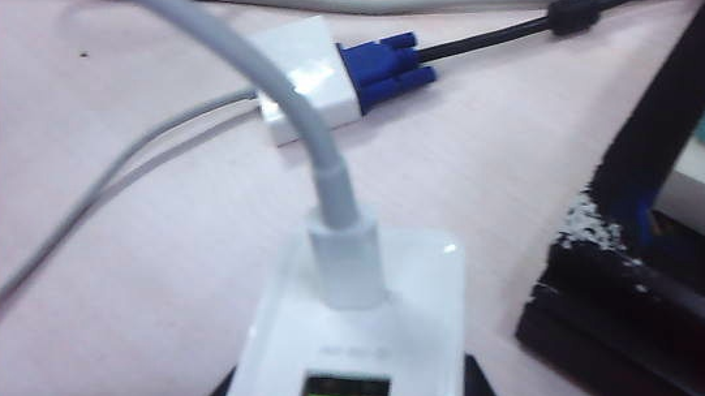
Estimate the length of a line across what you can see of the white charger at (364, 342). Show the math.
True span ≈ 3.1 cm
Edge pixels: (246, 342), (461, 342)
Apparent span = 461 - 246 = 215 px
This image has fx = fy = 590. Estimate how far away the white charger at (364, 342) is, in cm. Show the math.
Depth = focal length * true span / apparent span = 590 * 3.1 / 215 = 8.5 cm
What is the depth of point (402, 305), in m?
0.090
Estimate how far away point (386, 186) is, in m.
0.237
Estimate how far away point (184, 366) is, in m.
0.198
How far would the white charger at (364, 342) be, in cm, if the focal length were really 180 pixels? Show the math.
Depth = focal length * true span / apparent span = 180 * 3.1 / 215 = 2.6 cm
